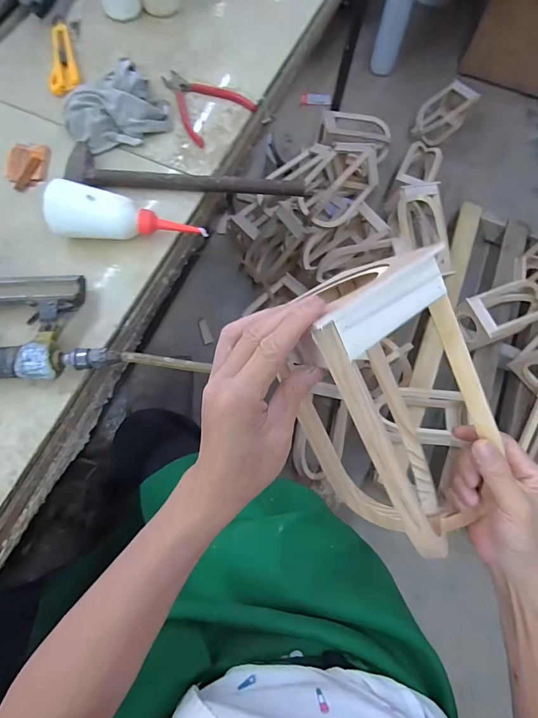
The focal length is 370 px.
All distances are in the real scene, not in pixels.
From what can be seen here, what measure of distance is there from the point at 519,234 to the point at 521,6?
3.372 feet

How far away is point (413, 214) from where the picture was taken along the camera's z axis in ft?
3.73

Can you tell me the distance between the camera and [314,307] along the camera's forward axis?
0.743 ft

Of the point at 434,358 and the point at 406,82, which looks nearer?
the point at 434,358

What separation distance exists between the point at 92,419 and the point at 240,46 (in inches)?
24.92

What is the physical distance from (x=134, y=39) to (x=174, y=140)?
22.9cm

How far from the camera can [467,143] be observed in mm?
1634

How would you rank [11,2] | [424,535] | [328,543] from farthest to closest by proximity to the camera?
1. [11,2]
2. [328,543]
3. [424,535]

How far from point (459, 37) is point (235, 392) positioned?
256.1 centimetres

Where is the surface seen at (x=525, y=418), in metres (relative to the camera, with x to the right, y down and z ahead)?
(0.703, 0.163, 1.003)

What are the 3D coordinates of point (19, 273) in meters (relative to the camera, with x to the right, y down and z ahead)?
(-0.319, -0.109, 0.467)

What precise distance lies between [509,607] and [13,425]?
50.7 centimetres

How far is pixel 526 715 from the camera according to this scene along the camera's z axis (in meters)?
0.28

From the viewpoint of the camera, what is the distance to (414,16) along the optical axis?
1863 mm

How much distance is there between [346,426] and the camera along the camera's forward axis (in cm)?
101.7

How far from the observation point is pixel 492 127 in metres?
1.65

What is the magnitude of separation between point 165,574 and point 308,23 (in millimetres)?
818

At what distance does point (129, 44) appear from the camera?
0.59m

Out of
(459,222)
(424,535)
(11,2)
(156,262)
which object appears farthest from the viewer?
(459,222)

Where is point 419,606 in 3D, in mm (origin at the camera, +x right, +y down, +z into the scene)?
(368, 606, 898)

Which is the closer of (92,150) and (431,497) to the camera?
(431,497)

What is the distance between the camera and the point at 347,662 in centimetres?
34.0

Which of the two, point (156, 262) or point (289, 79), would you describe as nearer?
point (156, 262)
